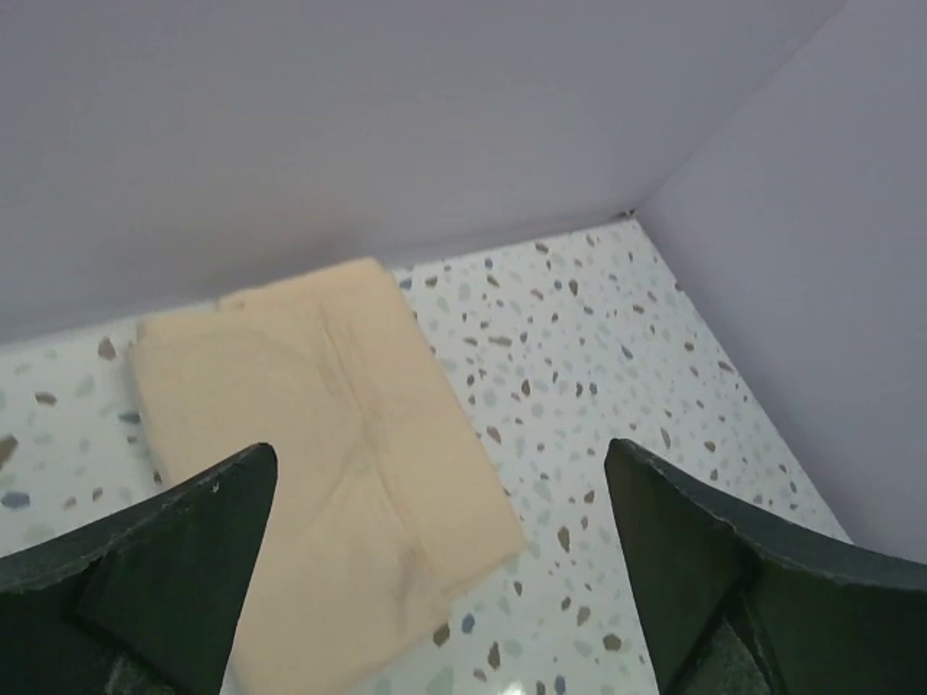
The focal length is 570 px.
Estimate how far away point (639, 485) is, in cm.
12.1
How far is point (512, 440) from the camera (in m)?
0.586
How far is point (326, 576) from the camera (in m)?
0.421
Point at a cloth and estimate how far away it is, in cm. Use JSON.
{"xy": [313, 365], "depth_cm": 49.5}
